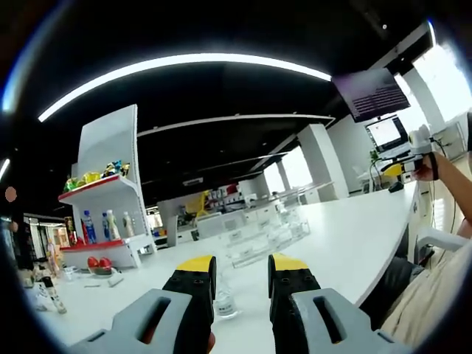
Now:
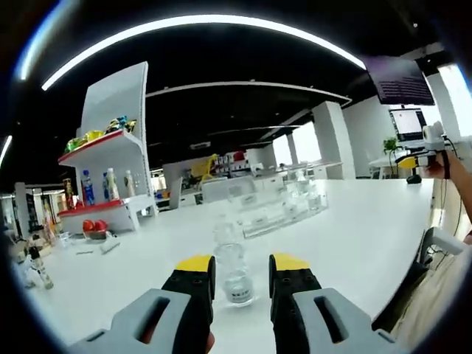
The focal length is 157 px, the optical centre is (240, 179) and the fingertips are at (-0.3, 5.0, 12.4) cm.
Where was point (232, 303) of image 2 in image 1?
[219, 316]
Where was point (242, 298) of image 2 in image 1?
[227, 311]
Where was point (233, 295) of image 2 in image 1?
[219, 309]
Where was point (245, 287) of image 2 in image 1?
[228, 303]
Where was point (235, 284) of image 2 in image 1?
[221, 301]
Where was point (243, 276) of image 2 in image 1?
[227, 296]
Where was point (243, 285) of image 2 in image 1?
[227, 301]
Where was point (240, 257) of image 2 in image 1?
[227, 284]
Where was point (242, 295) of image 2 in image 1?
[226, 309]
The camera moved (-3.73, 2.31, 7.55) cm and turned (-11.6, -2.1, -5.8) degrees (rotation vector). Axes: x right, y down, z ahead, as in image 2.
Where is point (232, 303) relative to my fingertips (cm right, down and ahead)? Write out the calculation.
Match in image 1: (219, 316)
Lens distortion: too large to triangulate
Depth by eye ≈ 16.4 cm
Right of the camera ≈ -1.1 cm
Down from the camera ≈ 17.0 cm
Offset = (right, down, depth) - fingertips = (-1.1, 17.0, 16.4) - (-0.3, 5.0, 12.4) = (-0.8, 12.0, 4.0) cm
If I closed now, would that point be between the fingertips? no
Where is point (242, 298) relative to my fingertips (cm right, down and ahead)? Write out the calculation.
Match in image 1: (227, 311)
Lens distortion: too large to triangulate
Depth by eye ≈ 16.2 cm
Right of the camera ≈ 0.2 cm
Down from the camera ≈ 15.6 cm
Offset = (right, down, depth) - fingertips = (0.2, 15.6, 16.2) - (-0.3, 5.0, 12.4) = (0.5, 10.6, 3.8) cm
If I closed now, would that point be between the fingertips? no
